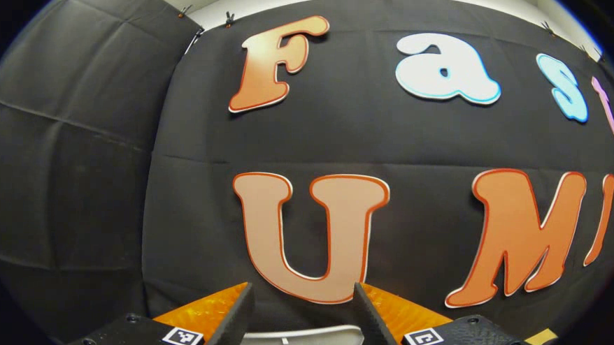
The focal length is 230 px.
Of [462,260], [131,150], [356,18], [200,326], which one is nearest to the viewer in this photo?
[200,326]

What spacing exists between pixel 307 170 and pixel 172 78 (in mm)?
613

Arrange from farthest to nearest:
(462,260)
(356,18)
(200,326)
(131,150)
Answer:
(131,150)
(356,18)
(462,260)
(200,326)

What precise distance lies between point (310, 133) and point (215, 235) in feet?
1.103

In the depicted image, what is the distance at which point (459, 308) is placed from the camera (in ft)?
0.913

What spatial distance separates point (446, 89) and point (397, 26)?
0.211 metres

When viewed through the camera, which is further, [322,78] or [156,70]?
[156,70]

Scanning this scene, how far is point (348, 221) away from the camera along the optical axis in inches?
14.36

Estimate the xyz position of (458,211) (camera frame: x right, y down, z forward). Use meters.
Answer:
(0.246, 0.070, 0.300)

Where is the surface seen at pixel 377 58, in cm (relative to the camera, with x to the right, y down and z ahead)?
(14.2, -26.1, 38.2)

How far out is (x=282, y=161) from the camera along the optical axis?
0.429 m

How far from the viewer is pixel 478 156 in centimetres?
29.8

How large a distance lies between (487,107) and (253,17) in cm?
70.7

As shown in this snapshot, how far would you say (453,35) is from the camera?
32.4 centimetres

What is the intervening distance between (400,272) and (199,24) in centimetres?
115.8

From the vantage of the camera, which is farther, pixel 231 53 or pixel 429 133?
pixel 231 53

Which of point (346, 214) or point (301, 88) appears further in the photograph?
point (301, 88)

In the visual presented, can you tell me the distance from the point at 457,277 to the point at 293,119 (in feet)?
1.522

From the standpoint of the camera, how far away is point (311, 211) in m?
0.395

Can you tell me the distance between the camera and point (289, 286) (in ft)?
1.303

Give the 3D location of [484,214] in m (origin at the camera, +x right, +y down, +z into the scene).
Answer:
(0.297, 0.078, 0.283)

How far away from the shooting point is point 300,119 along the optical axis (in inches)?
16.93

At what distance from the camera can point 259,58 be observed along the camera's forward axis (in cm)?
50.0
